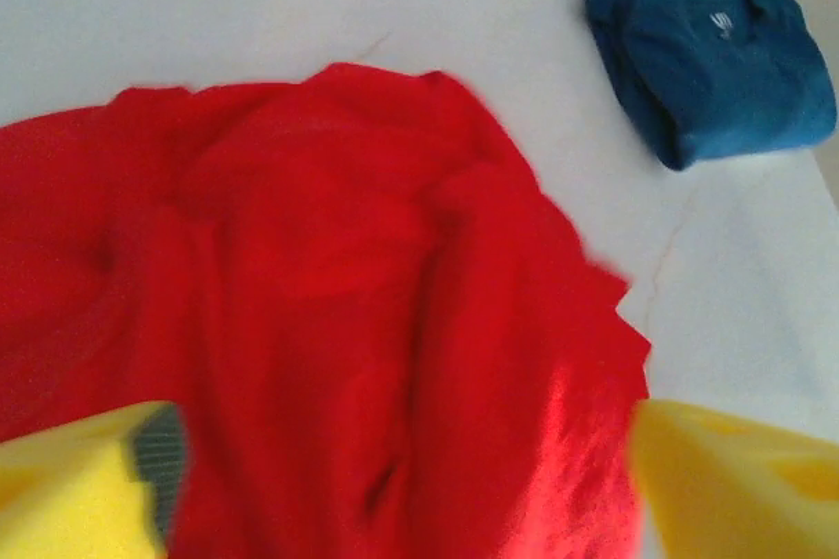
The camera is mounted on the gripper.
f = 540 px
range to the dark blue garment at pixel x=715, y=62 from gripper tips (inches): 15.4
